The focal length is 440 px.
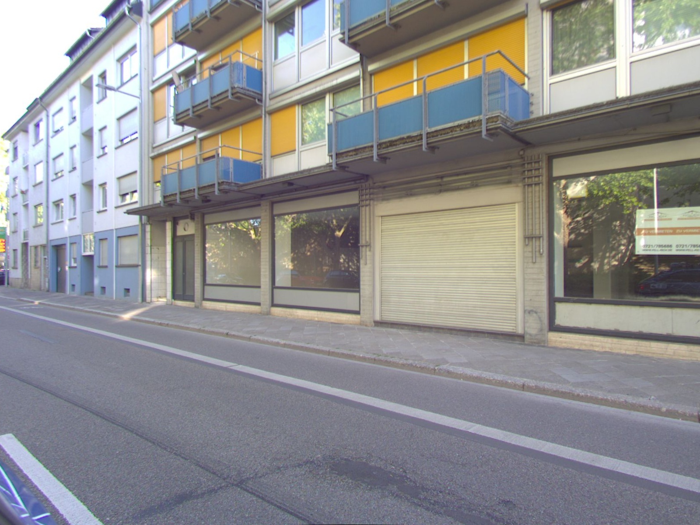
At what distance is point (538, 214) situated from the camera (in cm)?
785

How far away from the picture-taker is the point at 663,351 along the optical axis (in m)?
6.66

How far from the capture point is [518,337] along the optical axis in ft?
26.7

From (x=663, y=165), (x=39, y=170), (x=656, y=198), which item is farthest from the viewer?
(x=39, y=170)

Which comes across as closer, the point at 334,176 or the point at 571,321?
the point at 571,321

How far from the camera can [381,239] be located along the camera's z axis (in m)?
10.3

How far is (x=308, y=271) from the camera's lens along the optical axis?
64.5 feet

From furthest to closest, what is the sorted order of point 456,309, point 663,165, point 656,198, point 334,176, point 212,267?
point 212,267 > point 656,198 > point 334,176 > point 456,309 > point 663,165

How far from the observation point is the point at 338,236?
21206mm

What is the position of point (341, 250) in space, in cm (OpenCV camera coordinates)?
(-41, -57, 2128)

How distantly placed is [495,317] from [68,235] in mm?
26503

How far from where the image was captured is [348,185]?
1093 centimetres

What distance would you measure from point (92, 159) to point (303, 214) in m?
18.9

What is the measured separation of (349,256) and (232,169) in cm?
1011

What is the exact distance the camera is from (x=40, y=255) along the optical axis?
3053 cm

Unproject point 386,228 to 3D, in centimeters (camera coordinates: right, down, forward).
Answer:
(86, -79, 1026)

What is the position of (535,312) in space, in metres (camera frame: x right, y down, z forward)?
(3.37, 0.87, 7.90)

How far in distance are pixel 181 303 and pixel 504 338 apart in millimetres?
12625

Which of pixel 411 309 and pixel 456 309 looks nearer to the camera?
pixel 456 309

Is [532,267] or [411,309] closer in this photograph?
[532,267]

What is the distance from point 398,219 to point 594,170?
13.3 ft

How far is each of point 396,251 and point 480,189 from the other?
2389 millimetres

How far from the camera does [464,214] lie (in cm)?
895
